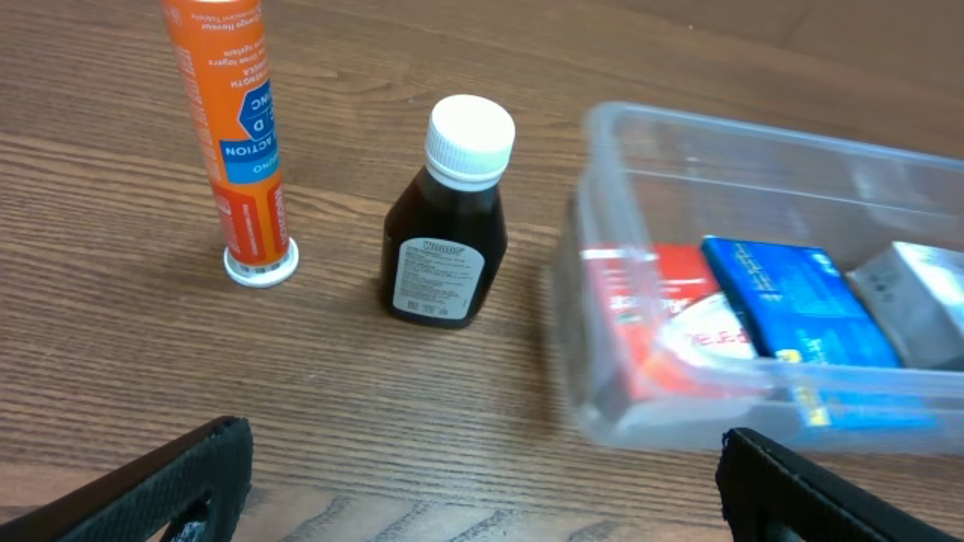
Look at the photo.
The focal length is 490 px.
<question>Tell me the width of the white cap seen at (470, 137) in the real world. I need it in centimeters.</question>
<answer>2.8</answer>
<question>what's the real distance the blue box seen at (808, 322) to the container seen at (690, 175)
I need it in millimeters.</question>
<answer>91</answer>
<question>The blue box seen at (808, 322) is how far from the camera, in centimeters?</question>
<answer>23.2</answer>
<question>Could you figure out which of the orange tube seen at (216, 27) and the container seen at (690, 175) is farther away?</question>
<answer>container</answer>
